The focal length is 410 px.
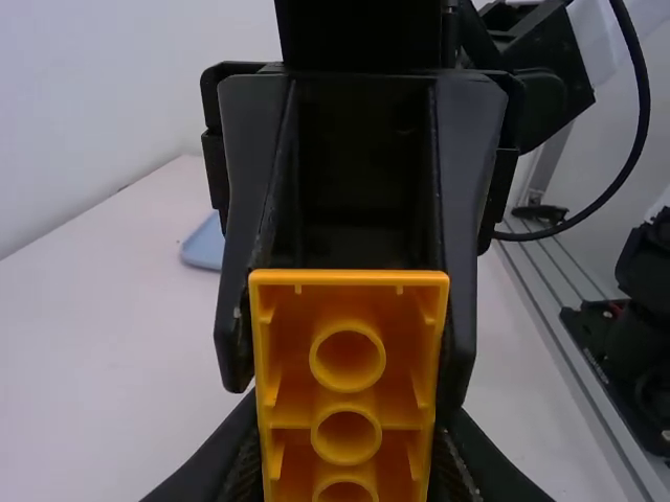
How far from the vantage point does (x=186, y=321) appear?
441mm

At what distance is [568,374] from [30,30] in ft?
2.44

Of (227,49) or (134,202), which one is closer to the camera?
(134,202)

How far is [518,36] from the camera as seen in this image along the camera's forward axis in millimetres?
200

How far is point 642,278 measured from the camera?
363 mm

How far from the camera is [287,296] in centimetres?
6.9

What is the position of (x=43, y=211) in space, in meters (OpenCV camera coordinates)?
(-0.412, -0.059, 0.554)

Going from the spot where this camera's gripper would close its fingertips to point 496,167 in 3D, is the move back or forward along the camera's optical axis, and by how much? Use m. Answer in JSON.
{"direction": "forward", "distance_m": 0.040}

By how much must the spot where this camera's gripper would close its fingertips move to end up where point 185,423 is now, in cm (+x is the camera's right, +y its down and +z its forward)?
(-13.0, 10.3, 23.8)

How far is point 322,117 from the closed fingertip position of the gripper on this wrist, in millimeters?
76

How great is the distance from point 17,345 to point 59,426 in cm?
11.3

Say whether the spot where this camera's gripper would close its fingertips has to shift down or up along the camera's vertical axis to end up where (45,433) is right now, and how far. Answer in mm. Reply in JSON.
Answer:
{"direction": "down", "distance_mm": 100}

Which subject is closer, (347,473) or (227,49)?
(347,473)

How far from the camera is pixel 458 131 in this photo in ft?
0.31

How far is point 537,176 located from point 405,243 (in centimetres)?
77.1

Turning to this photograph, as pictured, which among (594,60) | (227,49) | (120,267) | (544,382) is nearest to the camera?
(594,60)

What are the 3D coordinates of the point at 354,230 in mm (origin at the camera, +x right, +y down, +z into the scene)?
(3, -8, 136)

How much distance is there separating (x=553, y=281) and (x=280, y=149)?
0.61 metres

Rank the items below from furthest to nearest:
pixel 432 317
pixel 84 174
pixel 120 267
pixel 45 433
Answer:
1. pixel 84 174
2. pixel 120 267
3. pixel 45 433
4. pixel 432 317

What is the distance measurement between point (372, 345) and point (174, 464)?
29.8 cm

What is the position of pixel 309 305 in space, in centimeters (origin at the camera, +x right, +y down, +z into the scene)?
(-0.6, 0.9, 7.0)

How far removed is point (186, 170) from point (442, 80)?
820mm

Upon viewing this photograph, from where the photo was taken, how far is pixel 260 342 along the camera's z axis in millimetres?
67

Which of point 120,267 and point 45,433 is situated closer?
point 45,433

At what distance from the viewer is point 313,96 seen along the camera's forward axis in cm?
11.2

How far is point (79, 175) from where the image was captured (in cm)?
61.1

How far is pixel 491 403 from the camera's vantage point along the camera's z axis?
16.19 inches
